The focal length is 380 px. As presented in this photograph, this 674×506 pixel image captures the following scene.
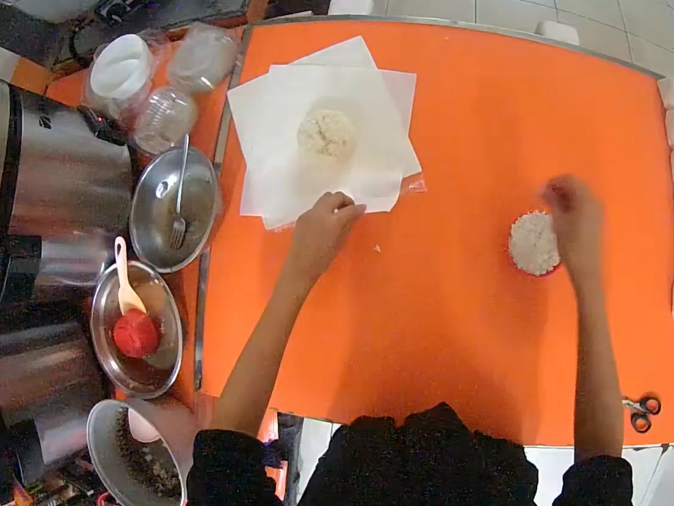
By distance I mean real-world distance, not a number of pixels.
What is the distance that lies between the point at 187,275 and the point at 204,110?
29.8 cm

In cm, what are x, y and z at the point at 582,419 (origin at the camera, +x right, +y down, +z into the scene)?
(27.4, 18.2, 32.2)

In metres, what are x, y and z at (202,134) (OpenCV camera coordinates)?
(-0.240, -0.215, 0.619)

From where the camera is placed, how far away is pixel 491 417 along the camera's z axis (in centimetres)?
50.7

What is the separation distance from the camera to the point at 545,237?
44.8 cm

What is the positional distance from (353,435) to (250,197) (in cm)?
38.4

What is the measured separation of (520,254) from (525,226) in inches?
1.52

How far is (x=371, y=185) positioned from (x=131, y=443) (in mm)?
681

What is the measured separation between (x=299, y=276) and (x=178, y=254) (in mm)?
287

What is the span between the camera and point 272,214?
1.874 feet

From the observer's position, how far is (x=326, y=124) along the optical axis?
52.8 cm

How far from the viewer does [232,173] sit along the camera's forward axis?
0.60 m

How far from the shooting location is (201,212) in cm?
62.1

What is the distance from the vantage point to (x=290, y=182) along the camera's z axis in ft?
1.86

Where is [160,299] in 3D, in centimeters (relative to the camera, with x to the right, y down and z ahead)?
(-33.6, 8.2, 65.5)

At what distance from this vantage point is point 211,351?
0.60 m

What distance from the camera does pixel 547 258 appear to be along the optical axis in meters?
0.45
